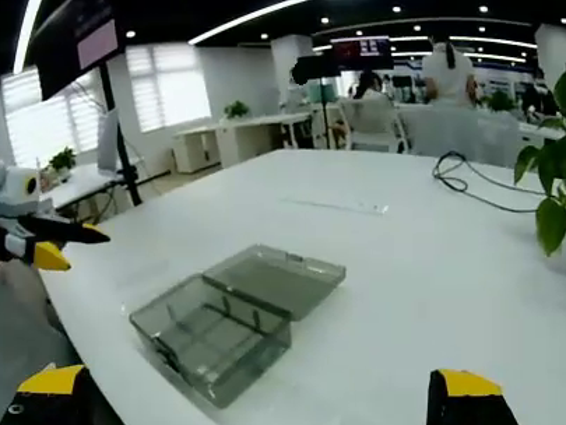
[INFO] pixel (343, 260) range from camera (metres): 0.453
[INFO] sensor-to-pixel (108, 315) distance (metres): 0.376
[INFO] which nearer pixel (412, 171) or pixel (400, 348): pixel (400, 348)
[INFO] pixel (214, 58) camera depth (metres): 5.400
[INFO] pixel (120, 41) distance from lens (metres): 0.690
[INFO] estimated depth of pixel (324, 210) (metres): 0.656
